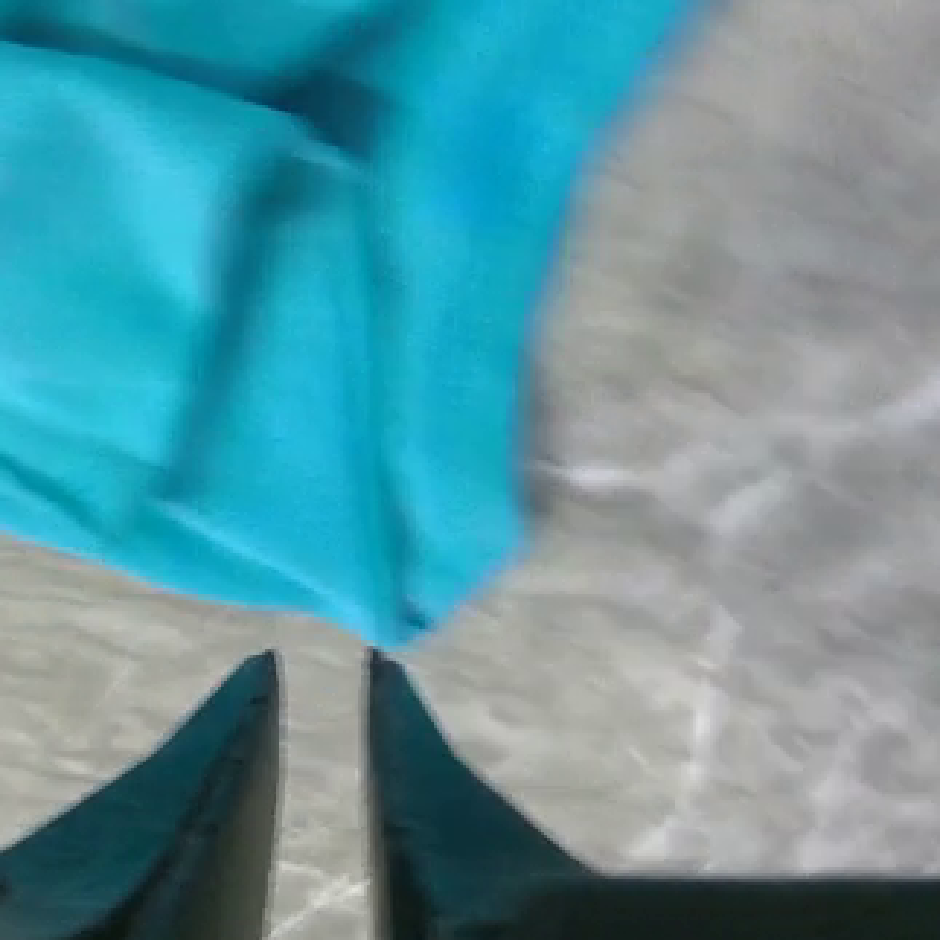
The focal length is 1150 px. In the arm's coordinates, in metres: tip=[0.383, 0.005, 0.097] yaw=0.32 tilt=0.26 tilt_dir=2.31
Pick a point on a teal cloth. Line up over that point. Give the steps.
Teal cloth: at (94, 205)
Where the gripper would land: (381, 388)
Error right in the image ~ -0.049 m
Error up in the image ~ 0.034 m
Image right, in the arm's axes = (cos(yaw), sin(yaw)) = (cos(0.32), sin(0.32)) = (0.949, 0.315)
Image up, in the arm's axes = (-sin(yaw), cos(yaw)) = (-0.315, 0.949)
Move = error right * image right + error up * image up = -0.049 * (0.949, 0.315) + 0.034 * (-0.315, 0.949) = (-0.057, 0.017) m
Target = tip + move = (0.383, 0.005) + (-0.057, 0.017) = (0.326, 0.022) m
Distance to move = sqrt((-0.057)**2 + 0.017**2) = 0.059 m
Lined up already (within 0.02 m)? 0.059 >= 0.02, so no
